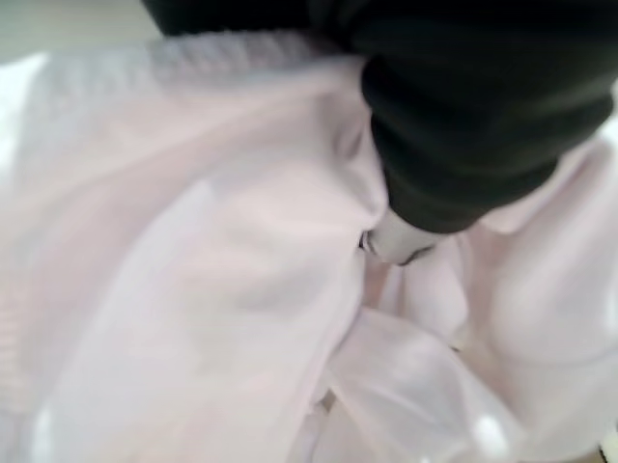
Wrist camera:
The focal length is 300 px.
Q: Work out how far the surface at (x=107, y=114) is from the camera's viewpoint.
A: 8.6 cm
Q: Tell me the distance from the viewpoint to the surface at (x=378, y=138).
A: 7.6 cm
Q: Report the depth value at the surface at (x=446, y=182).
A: 7.3 cm
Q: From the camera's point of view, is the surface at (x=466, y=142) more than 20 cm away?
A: No
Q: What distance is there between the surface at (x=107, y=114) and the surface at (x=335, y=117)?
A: 6.5 cm
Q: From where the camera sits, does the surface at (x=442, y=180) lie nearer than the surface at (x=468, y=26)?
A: No
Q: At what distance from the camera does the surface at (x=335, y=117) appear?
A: 8.2 cm
